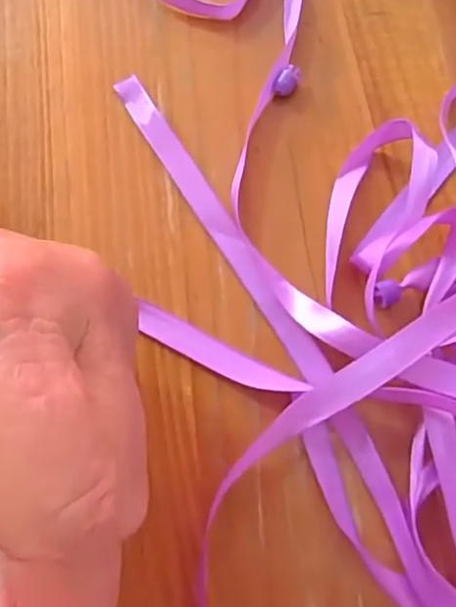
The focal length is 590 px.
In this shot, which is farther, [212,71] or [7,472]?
[212,71]

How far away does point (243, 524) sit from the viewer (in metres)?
0.206

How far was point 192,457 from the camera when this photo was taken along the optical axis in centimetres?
20.9

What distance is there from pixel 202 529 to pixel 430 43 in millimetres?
199

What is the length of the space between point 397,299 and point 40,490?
13.9 centimetres

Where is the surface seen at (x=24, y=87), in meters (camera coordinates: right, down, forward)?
(-0.083, -0.088, 0.228)

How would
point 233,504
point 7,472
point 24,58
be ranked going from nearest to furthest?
point 7,472 → point 233,504 → point 24,58

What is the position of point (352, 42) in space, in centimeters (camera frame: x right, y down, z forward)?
(5.3, -11.0, 22.7)

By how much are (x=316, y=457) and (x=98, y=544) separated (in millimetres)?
105

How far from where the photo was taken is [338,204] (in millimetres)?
216

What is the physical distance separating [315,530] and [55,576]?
0.113 m

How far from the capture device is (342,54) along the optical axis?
22.5 centimetres

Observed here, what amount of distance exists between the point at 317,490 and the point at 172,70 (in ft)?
0.532

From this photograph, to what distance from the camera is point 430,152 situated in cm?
19.6

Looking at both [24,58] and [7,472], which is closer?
[7,472]

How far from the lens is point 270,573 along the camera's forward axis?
0.668ft

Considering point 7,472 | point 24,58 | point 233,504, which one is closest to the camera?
point 7,472

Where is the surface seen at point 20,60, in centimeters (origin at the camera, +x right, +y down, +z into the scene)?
(-8.6, -10.1, 23.0)

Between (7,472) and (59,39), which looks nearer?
(7,472)

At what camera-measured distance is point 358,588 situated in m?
0.204

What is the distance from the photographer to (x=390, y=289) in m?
0.208

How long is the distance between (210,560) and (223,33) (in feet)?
0.621

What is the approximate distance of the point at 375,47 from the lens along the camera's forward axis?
0.228 metres
